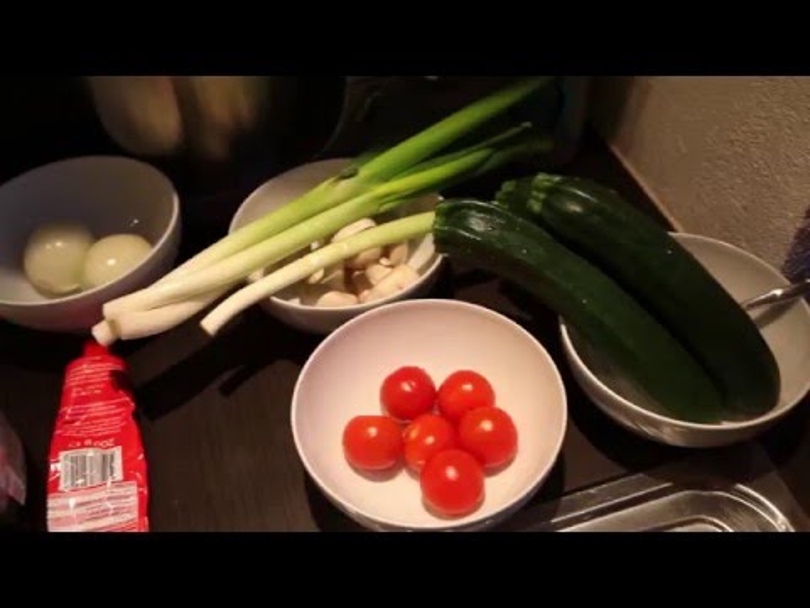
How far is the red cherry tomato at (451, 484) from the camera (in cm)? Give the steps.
Endpoints: (451, 448), (451, 519)
Actual size ≈ 5.2 cm
Size in the image = 519 - 448 = 71 px
Focal length ≈ 780 px
Distance from the camera = focal length × actual size / size in the image = 780 × 5.2 / 71 = 57.1 cm
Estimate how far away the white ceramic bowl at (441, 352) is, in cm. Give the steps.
Endpoints: (289, 414), (568, 414)
Actual size ≈ 23.5 cm
Size in the image = 568 - 289 = 279 px
Distance from the camera = focal length × actual size / size in the image = 780 × 23.5 / 279 = 65.7 cm
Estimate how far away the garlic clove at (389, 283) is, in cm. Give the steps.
Endpoints: (363, 303), (413, 269)
Actual size ≈ 5.5 cm
Size in the image = √((413 - 363)² + (303 - 269)²) = 60 px
Distance from the camera = focal length × actual size / size in the image = 780 × 5.5 / 60 = 71.5 cm
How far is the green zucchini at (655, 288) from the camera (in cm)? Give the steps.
Endpoints: (528, 177), (777, 403)
Actual size ≈ 26.1 cm
Size in the image = √((777 - 528)² + (403 - 177)²) = 336 px
Distance from the camera = focal length × actual size / size in the image = 780 × 26.1 / 336 = 60.6 cm
